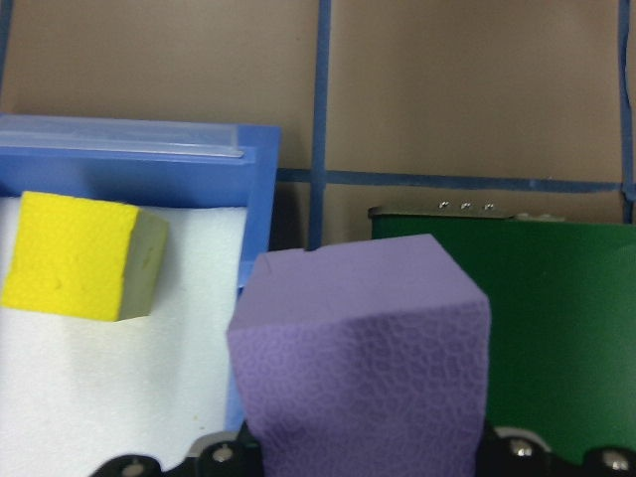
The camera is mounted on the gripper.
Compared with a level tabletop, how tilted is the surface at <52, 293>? About 1°.
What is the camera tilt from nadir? About 7°.
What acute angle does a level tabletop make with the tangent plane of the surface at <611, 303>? About 1°.
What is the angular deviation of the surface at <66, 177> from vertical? About 25°.
